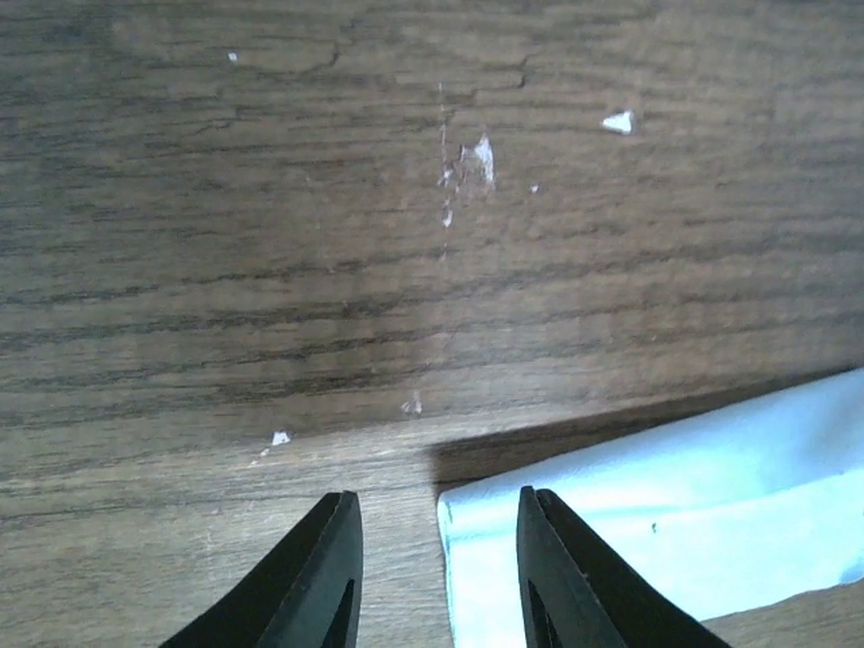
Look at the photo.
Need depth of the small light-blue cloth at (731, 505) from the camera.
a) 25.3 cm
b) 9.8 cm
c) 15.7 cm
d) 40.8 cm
c) 15.7 cm
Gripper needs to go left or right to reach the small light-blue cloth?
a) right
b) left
a) right
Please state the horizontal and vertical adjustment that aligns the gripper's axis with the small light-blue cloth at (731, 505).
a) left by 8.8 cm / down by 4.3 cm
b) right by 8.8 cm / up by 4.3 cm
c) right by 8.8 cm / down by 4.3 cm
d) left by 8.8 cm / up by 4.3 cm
c) right by 8.8 cm / down by 4.3 cm
